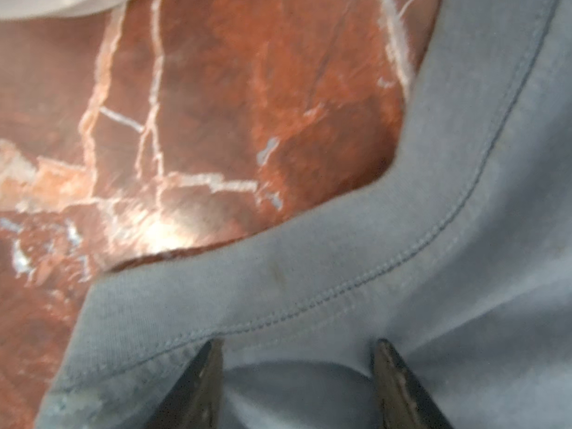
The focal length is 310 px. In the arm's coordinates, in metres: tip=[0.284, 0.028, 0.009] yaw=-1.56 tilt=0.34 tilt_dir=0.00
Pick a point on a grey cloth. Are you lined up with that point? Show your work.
Grey cloth: pixel (536, 253)
Spot straight below the gripper: (293, 362)
Gap right in the image ≈ 0.066 m
Gap up in the image ≈ 0.034 m
Image right, in the arm's axes = (cos(yaw), sin(yaw)) = (cos(-1.56), sin(-1.56)) = (0.011, -1.000)
Image up, in the arm's axes = (-sin(yaw), cos(yaw)) = (1.000, 0.011)
Move = gap right × image right + gap up × image up = 0.066 × (0.011, -1.000) + 0.034 × (1.000, 0.011) = (0.035, -0.066) m
Target = tip + move = (0.284, 0.028) + (0.035, -0.066) = (0.319, -0.038) m
Length of the move = √(0.035² + (-0.066)²) = 0.075 m
Lined up (within 0.02 m)? 0.075 ≥ 0.02, so no
